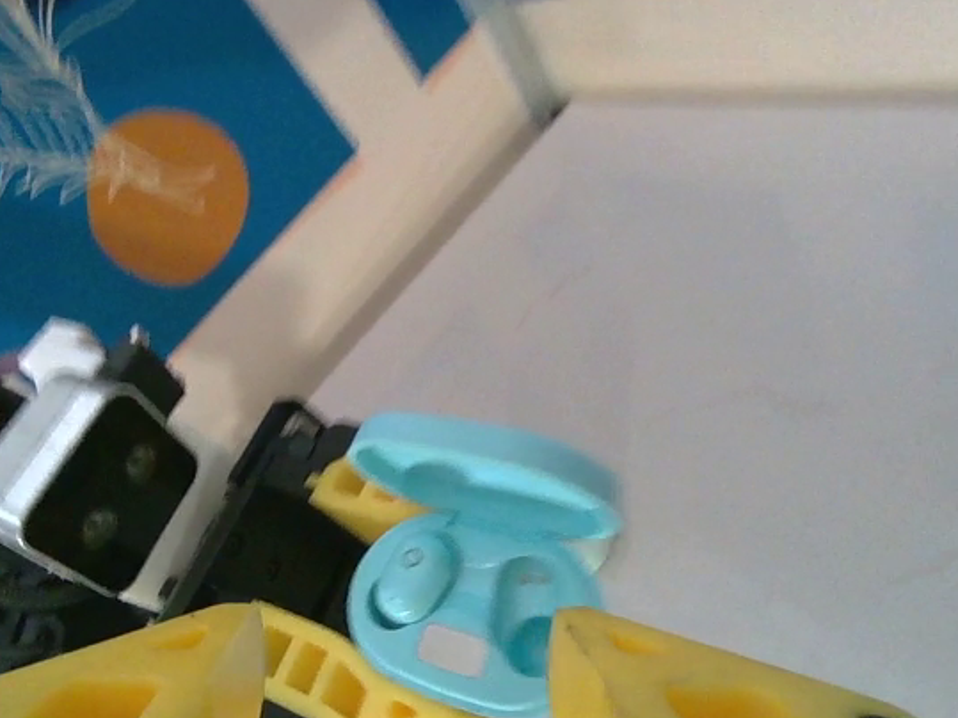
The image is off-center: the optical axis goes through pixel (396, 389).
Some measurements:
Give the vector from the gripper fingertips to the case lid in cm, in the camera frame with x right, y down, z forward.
[2.0, -1.1, 6.9]

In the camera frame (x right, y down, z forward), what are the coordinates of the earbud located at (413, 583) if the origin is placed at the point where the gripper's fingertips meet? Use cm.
[0.2, 1.0, 6.2]

